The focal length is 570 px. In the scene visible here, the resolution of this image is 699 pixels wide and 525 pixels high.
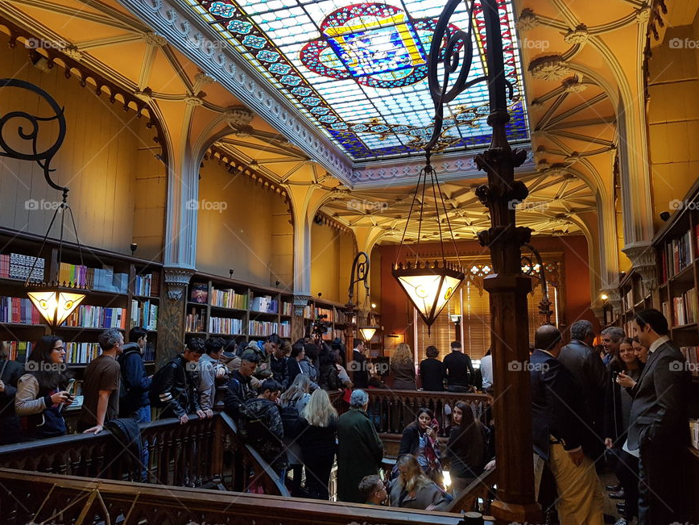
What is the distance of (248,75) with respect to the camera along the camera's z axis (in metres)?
8.10

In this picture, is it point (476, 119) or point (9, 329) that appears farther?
point (476, 119)

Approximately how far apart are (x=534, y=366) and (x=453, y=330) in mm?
14637

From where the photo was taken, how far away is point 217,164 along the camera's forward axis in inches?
417

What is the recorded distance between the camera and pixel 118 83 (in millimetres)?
7548

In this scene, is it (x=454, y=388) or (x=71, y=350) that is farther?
(x=454, y=388)

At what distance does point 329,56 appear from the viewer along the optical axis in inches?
309

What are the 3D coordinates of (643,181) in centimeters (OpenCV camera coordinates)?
(317, -87, 607)

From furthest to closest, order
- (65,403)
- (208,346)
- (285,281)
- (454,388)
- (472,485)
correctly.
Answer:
(285,281)
(454,388)
(208,346)
(65,403)
(472,485)

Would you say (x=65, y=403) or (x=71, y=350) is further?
(x=71, y=350)

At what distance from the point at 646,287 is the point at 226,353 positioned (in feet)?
16.8

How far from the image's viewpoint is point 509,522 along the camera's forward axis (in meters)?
2.20

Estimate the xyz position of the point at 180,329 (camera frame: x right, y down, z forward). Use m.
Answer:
(-2.44, 0.97, 8.21)

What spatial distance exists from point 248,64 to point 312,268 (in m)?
7.28

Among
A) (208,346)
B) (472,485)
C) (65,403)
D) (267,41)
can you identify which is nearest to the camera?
(472,485)

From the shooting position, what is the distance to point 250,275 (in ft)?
38.7

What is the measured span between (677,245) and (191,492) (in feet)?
14.4

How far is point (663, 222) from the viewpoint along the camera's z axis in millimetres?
5876

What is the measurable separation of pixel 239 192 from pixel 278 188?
1066 mm

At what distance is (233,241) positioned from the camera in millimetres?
11177

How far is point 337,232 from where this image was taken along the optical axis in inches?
644

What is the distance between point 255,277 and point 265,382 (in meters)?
6.95

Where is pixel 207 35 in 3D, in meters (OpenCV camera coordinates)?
(-1.79, -2.84, 7.07)
